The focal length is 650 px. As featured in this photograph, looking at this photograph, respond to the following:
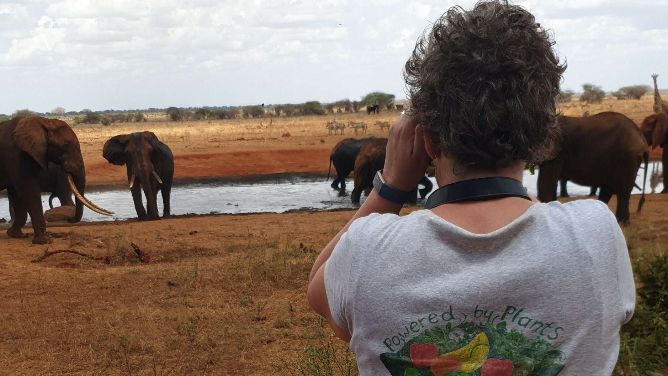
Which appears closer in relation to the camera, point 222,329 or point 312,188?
point 222,329

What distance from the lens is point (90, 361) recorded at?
4727mm

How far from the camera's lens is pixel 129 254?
883cm

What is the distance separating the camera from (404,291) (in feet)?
4.36

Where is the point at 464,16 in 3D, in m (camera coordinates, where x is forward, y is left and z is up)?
(1.48, -0.30, 0.39)

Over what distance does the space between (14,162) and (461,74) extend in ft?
33.8

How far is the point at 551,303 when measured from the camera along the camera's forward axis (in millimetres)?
1296

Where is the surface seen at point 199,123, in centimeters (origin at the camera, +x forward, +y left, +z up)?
(6184, 1268, 612)

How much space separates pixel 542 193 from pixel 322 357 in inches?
321

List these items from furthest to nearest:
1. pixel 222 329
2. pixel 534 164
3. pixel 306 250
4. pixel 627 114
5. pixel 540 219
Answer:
pixel 627 114 > pixel 306 250 > pixel 222 329 > pixel 534 164 > pixel 540 219

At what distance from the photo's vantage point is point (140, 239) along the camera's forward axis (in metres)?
10.4

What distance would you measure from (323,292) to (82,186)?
10.5m

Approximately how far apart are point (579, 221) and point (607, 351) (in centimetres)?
28

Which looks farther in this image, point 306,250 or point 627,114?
point 627,114

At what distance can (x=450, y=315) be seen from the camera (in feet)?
4.31

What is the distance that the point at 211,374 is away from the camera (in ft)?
14.8

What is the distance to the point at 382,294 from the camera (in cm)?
135

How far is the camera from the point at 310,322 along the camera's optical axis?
5.68 metres

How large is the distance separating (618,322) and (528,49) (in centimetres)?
61

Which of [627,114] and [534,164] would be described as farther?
[627,114]

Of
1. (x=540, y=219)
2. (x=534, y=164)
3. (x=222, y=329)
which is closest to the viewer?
(x=540, y=219)

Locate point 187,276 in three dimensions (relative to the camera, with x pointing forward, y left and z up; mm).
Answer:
(7062, 1580, -953)

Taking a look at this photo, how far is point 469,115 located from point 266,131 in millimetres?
43549
